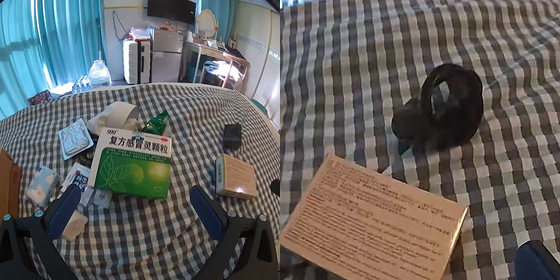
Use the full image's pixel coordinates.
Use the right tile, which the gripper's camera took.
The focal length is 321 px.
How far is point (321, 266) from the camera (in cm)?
18.1
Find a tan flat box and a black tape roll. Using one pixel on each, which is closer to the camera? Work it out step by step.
Tan flat box: pixel (378, 224), depth: about 19.3 cm
Black tape roll: pixel (444, 109), depth: about 22.9 cm
Depths: 19.3 < 22.9
Closer to the camera: tan flat box
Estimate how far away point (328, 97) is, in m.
0.306
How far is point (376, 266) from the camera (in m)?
0.180
